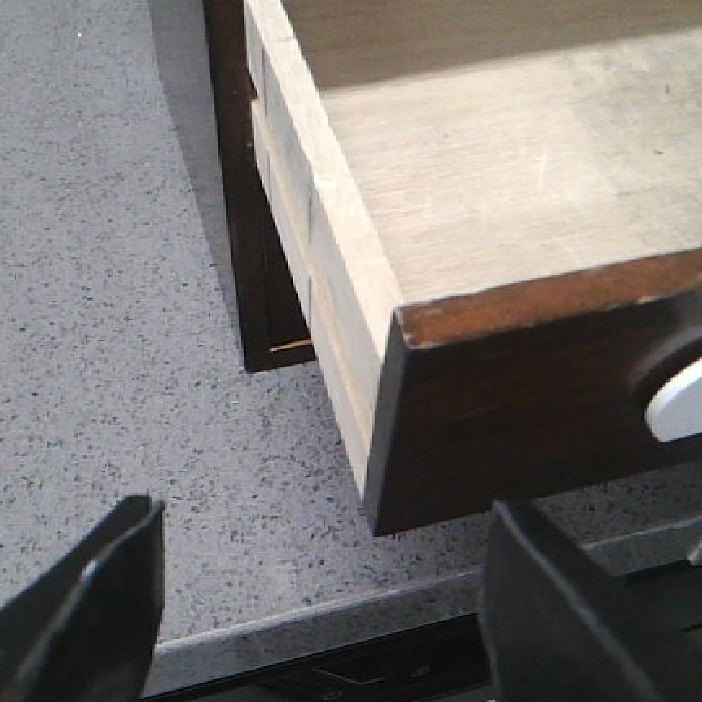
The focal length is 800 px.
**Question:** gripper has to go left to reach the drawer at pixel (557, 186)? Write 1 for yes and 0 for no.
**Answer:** 0

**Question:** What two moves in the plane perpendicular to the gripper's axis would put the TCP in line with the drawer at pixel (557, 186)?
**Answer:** right 3.1 in, up 0.9 in

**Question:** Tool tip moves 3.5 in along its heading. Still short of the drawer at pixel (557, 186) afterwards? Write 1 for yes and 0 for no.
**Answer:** 1

